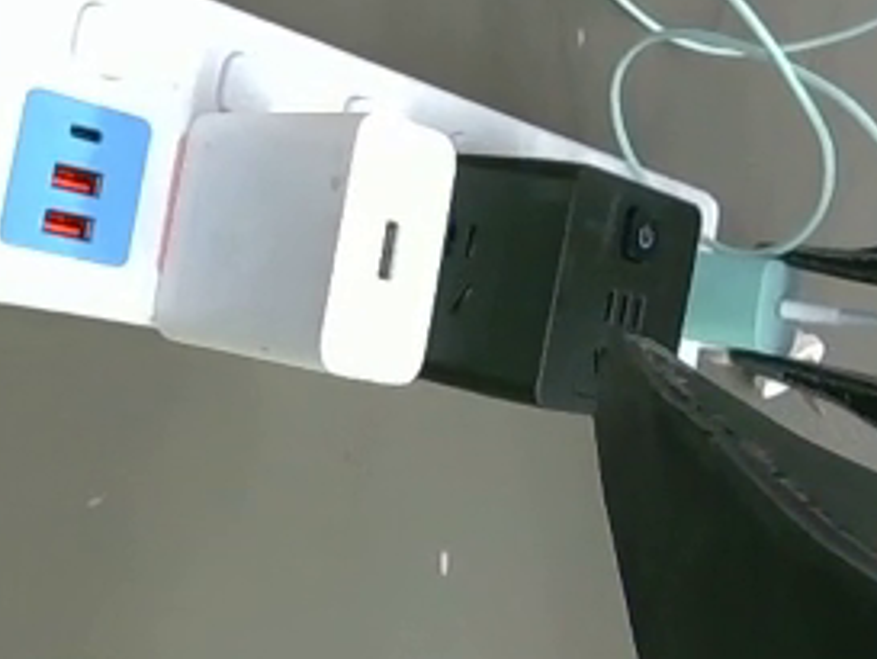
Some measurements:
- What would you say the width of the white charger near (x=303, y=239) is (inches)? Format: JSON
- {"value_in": 2.4}
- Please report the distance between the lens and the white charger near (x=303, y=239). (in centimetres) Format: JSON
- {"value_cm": 25.6}
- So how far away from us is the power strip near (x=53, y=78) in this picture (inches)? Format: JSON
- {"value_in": 10.5}
